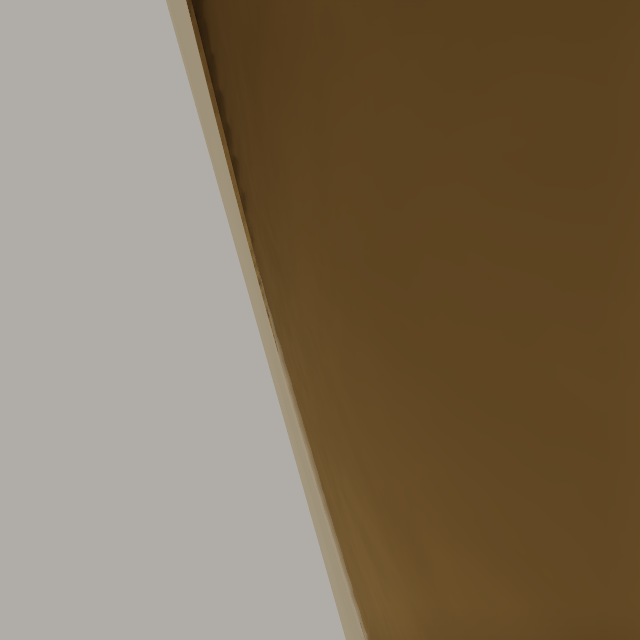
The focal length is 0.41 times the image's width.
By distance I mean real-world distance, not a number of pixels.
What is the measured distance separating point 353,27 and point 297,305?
20.38 inches

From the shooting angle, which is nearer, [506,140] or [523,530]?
[506,140]

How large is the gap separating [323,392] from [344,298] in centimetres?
37.2

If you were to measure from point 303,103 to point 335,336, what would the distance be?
271mm

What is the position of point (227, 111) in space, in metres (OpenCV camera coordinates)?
(-0.325, -0.732, 0.994)

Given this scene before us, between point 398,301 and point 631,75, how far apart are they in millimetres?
145

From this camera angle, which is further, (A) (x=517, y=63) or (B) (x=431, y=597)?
(B) (x=431, y=597)

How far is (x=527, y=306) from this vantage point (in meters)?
0.110

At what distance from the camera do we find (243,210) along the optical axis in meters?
1.627

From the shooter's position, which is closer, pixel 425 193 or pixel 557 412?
pixel 557 412

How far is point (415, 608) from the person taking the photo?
387 mm

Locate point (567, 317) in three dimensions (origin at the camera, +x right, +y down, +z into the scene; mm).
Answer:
(85, -1, 97)

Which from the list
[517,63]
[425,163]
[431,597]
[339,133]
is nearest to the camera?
[517,63]

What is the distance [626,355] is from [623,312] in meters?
0.013

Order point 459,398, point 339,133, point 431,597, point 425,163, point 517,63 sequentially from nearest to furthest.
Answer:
1. point 517,63
2. point 425,163
3. point 459,398
4. point 339,133
5. point 431,597

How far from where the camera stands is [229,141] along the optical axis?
4.135ft

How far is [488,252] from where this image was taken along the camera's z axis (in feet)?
0.396

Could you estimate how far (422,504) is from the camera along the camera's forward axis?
26.5 centimetres

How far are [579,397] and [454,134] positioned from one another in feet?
0.374

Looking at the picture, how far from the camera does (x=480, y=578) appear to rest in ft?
0.656

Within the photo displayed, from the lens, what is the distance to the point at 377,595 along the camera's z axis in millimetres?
687

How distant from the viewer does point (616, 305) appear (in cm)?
8.3

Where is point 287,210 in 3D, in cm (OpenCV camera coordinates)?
(-5.6, -18.7, 48.5)
